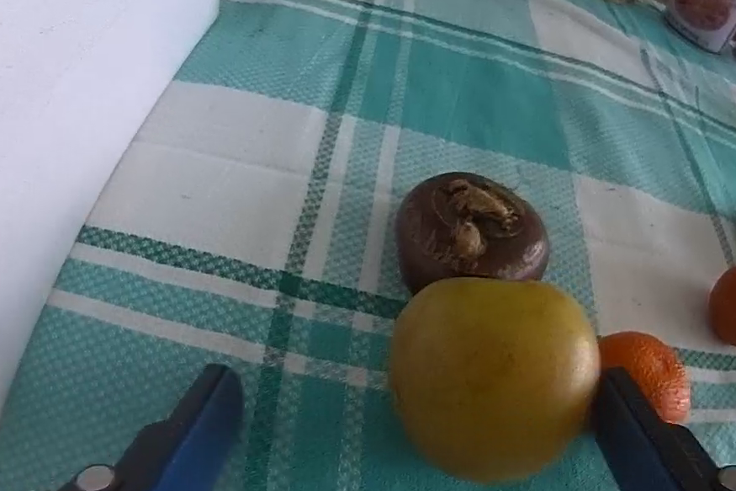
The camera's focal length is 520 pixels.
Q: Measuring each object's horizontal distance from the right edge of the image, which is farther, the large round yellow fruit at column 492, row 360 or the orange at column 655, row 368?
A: The large round yellow fruit
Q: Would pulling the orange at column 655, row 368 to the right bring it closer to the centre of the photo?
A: No
